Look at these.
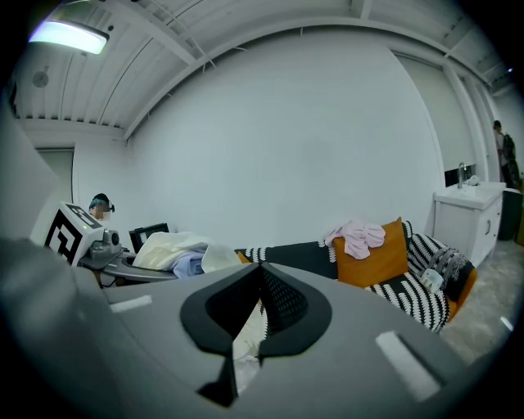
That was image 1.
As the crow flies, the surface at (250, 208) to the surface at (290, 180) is 38 cm.
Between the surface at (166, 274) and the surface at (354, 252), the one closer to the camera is the surface at (166, 274).
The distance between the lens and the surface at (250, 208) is 98 cm.
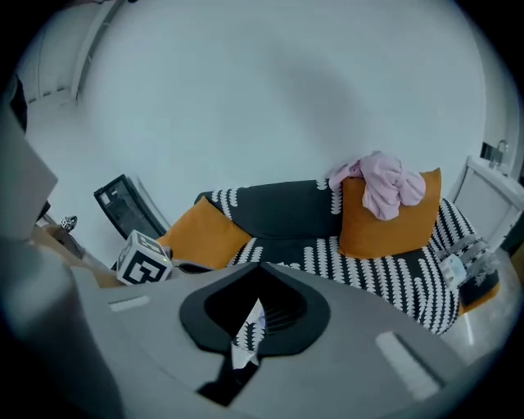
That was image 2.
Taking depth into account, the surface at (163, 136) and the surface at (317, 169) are 89 cm apart.
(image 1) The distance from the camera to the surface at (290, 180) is 86 cm.
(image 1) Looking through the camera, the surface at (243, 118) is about 91 cm away.
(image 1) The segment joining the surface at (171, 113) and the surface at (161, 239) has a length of 192 cm.
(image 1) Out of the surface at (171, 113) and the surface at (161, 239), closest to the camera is the surface at (161, 239).
